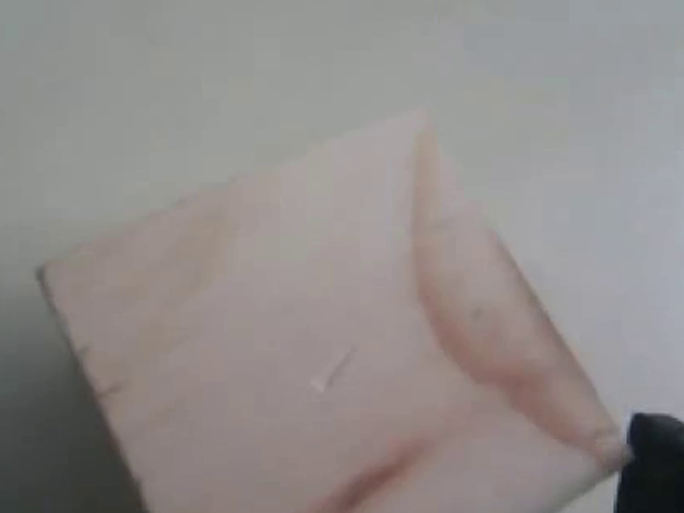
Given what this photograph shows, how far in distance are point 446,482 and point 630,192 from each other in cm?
11.7

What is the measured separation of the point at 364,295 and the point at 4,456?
3.24 inches

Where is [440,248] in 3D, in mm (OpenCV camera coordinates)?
(14, -1, 118)

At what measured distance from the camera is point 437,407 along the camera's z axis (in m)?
0.11

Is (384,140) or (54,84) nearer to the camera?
(384,140)

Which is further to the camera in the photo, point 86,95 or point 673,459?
point 86,95

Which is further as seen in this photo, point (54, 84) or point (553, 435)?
point (54, 84)

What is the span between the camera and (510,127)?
198mm

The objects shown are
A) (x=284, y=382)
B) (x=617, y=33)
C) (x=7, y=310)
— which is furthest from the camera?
(x=617, y=33)

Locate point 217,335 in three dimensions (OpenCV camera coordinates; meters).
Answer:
(-0.017, 0.010, 0.107)

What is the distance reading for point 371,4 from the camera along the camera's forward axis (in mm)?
201

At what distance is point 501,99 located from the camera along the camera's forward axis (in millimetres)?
200

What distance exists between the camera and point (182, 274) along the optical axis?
10.9 centimetres

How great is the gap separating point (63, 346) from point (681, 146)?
0.15 m

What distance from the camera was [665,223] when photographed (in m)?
0.20

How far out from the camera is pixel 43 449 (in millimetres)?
151

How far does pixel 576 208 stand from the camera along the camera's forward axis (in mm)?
195

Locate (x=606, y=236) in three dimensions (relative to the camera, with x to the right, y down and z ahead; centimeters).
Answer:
(6.2, -0.5, 19.4)

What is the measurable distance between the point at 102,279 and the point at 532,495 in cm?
6.4

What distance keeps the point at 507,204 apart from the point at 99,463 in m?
0.11

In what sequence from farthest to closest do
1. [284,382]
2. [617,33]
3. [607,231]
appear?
1. [617,33]
2. [607,231]
3. [284,382]

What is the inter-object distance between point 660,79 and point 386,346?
13.9cm

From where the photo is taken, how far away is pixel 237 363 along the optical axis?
0.11 m
